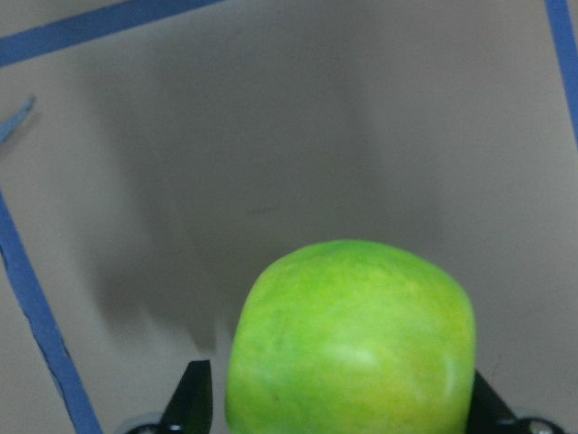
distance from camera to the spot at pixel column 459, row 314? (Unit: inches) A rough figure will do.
Along the camera's viewing axis, the spot at pixel column 459, row 314 is 6 inches out.
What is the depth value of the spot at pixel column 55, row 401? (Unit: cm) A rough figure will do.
The spot at pixel column 55, row 401 is at a depth of 17 centimeters.
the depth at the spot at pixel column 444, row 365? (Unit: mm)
The spot at pixel column 444, row 365 sits 133 millimeters from the camera.
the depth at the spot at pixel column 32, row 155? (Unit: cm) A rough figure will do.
The camera is separated from the spot at pixel column 32, row 155 by 16 centimeters.
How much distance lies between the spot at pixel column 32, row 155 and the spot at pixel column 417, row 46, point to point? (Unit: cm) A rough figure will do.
The spot at pixel column 32, row 155 and the spot at pixel column 417, row 46 are 15 centimeters apart.
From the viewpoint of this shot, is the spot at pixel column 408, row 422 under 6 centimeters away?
no
